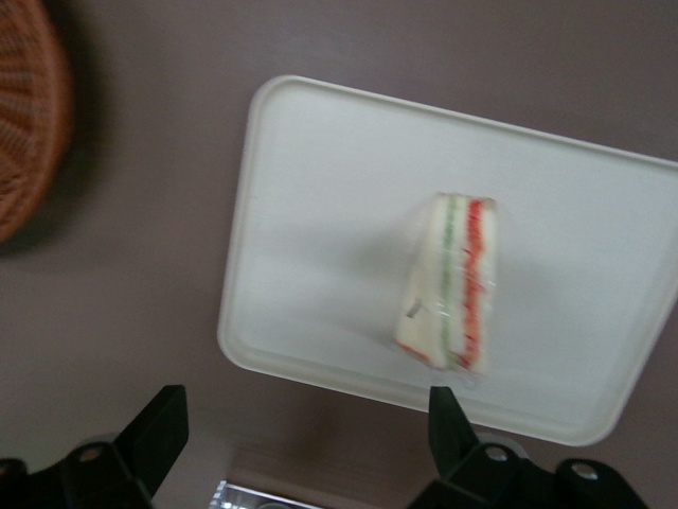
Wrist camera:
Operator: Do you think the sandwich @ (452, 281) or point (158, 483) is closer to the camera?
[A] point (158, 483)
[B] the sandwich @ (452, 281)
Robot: [A]
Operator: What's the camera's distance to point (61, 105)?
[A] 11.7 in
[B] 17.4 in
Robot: [A]
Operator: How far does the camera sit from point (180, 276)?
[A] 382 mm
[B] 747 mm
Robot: [A]
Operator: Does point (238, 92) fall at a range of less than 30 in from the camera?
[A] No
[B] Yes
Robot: [B]
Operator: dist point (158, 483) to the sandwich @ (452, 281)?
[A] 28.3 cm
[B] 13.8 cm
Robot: [A]
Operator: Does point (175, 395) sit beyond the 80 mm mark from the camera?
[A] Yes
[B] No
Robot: [A]
